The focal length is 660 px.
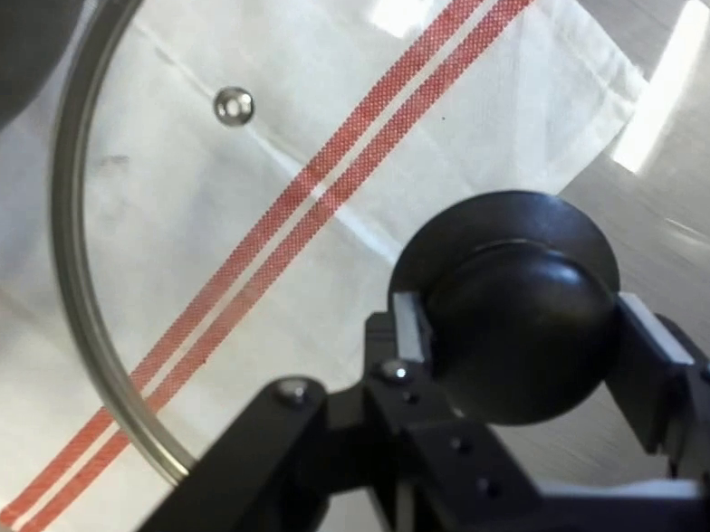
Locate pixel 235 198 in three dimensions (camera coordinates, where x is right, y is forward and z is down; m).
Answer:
(-0.054, 0.306, -0.031)

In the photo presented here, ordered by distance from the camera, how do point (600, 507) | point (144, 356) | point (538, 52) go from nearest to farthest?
point (600, 507) → point (538, 52) → point (144, 356)

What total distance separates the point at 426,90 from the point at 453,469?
215mm

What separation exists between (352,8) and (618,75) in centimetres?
11.4

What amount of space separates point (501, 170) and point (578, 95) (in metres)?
0.044

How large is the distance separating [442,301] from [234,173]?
0.581 ft

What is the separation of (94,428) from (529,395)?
0.277 meters

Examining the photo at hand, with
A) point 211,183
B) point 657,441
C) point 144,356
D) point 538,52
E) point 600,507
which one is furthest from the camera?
point 144,356

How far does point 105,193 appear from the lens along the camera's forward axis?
31.1cm

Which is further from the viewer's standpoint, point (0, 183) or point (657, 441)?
point (0, 183)

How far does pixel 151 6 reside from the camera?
0.913ft

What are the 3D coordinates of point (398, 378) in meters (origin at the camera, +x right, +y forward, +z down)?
(0.008, 0.123, 0.021)

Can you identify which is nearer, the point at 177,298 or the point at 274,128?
the point at 274,128

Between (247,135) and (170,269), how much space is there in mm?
77

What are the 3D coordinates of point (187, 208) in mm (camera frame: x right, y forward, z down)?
(-76, 310, -26)

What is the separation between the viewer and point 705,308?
30.4 centimetres

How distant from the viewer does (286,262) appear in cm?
31.5

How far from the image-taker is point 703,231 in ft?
0.956

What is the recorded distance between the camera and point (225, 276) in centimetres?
32.0

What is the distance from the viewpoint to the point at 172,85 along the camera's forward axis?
0.290m

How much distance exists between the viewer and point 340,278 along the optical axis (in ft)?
1.035

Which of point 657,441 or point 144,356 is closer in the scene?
point 657,441

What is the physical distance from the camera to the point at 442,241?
159mm
